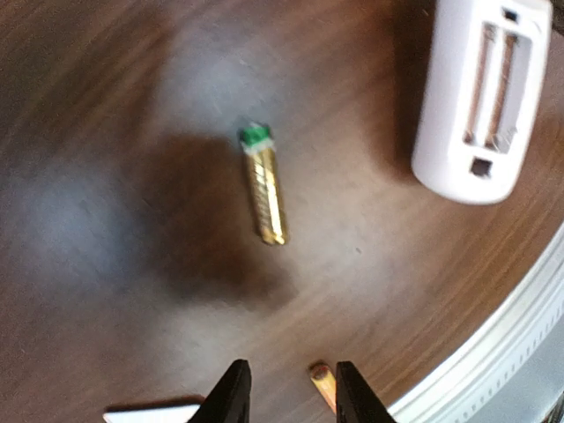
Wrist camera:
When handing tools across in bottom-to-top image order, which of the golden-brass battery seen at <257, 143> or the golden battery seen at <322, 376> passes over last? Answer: The golden-brass battery.
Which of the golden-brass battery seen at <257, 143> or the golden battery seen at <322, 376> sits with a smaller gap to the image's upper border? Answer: The golden-brass battery.
